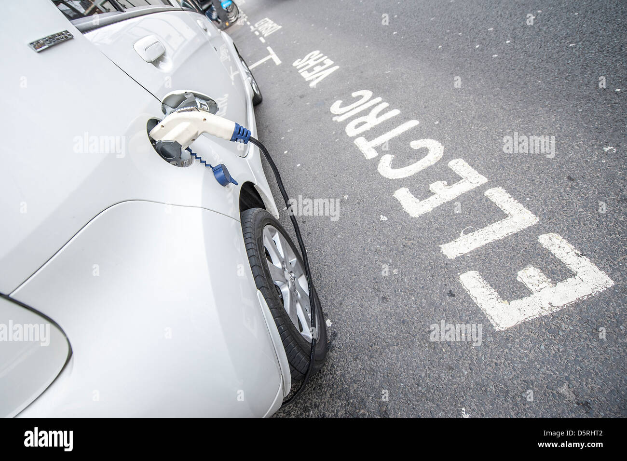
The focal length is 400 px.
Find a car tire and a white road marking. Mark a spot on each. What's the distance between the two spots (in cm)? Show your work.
Car tire: pixel (285, 290), depth: about 130.0 cm
White road marking: pixel (538, 287), depth: about 134.1 cm
Gap across the image: about 83.9 cm
Depth gap = 134.1 - 130.0 = 4.1 cm
Total distance = sqrt(gap across the image^2 + depth gap^2) = sqrt(83.9^2 + 4.1^2) = 84.0 cm
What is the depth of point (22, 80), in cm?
90.6
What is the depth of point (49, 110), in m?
0.921
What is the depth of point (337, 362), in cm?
139.1
